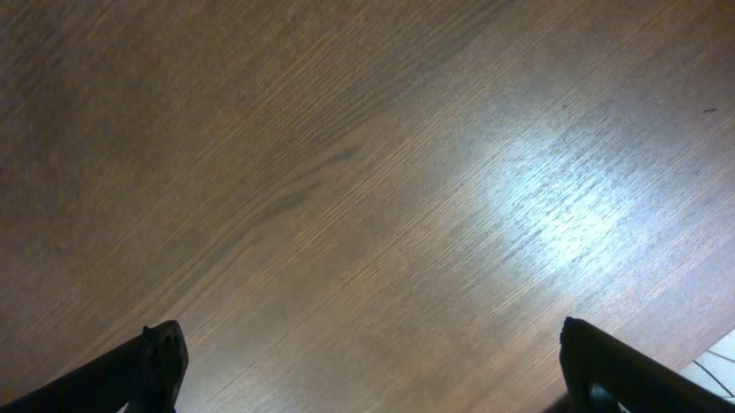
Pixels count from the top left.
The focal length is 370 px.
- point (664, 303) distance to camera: 342 mm
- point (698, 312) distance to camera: 349 mm
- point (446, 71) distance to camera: 266 mm
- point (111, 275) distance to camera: 276 mm
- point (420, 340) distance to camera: 322 mm
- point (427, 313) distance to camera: 316 mm
